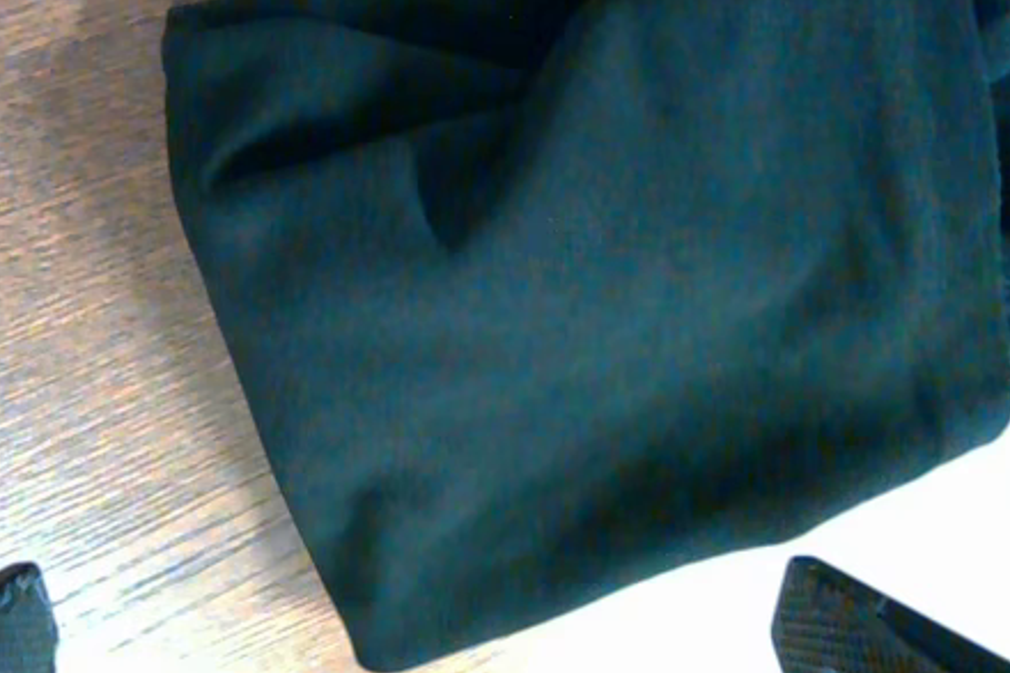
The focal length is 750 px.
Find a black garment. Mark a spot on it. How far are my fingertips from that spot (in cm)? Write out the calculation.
Where the fingertips would meet: at (413, 600), depth: about 9.5 cm
Black garment: at (584, 159), depth: about 15.8 cm
Forward = object depth - fingertip depth = 15.8 - 9.5 = 6.3 cm
Right of the fingertips: about 3.6 cm
Down from the fingertips: about -7.1 cm
Straight-line distance = sqrt(forward^2 + right^2 + down^2) = sqrt(6.3^2 + 3.6^2 + (-7.1)^2) = 10.2 cm
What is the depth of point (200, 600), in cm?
20.3
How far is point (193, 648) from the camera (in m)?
0.207
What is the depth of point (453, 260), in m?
0.155
